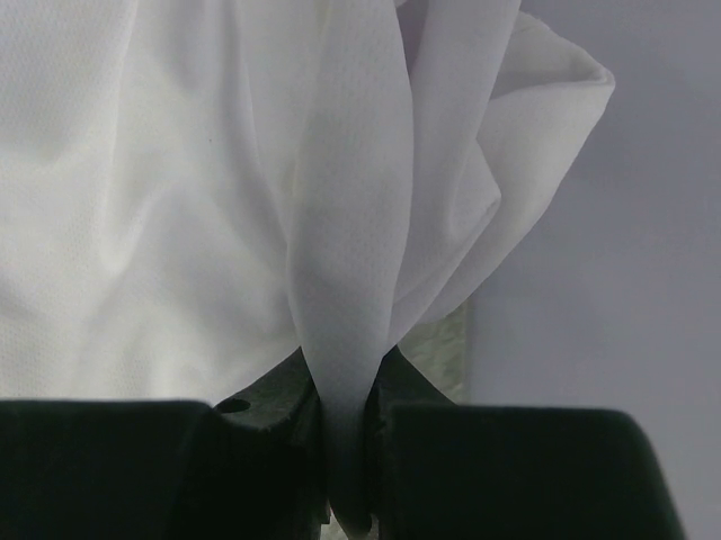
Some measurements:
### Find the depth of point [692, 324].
Close to 18.2 cm.

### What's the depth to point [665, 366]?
19.7 cm.

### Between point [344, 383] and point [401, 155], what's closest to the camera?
Point [344, 383] is nearer.

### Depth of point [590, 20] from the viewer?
Somewhere near 18.0 cm.

